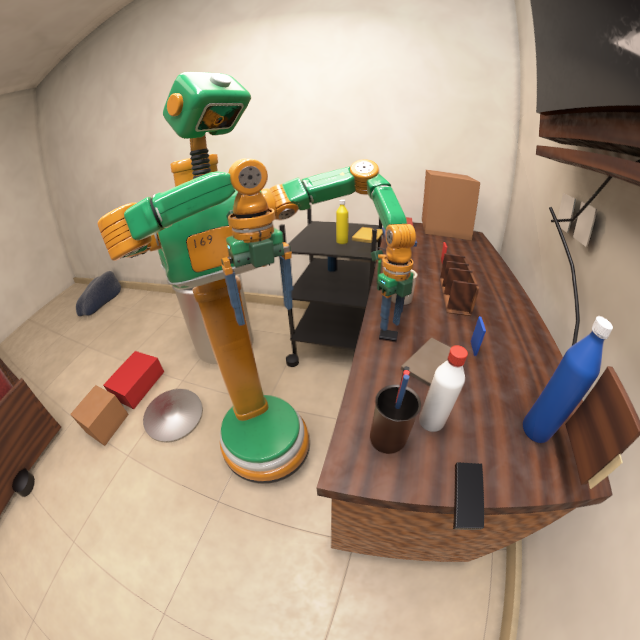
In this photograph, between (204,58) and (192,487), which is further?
(204,58)

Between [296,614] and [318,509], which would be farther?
[318,509]

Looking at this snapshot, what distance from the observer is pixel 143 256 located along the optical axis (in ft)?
8.109

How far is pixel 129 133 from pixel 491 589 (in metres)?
3.726

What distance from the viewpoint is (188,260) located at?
564 mm

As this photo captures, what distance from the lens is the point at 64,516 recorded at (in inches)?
30.57

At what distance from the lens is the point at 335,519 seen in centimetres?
56.0

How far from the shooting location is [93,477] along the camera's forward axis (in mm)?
1009

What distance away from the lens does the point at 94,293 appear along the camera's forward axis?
2.394m

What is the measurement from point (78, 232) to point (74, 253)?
1.456 feet

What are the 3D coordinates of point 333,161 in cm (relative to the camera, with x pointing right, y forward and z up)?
(8.4, 159.5, 99.2)

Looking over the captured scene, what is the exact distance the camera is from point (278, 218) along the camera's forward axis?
0.664 metres

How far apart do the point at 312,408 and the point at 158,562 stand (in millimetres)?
1101

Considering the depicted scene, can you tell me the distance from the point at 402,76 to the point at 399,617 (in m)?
2.548

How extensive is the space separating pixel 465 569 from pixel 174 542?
1194mm

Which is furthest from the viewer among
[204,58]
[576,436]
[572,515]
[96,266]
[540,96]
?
[96,266]

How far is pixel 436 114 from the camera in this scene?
1.255 meters

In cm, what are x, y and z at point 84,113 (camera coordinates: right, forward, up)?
(-238.9, 162.2, 209.5)

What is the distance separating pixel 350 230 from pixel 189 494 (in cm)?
160.8

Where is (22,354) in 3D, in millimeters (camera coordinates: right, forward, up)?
(-3089, 1782, -358)

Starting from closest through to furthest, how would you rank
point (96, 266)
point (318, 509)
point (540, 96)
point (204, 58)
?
point (540, 96) < point (318, 509) < point (204, 58) < point (96, 266)

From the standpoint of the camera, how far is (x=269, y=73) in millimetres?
1315

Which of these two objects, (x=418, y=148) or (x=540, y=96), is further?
(x=418, y=148)
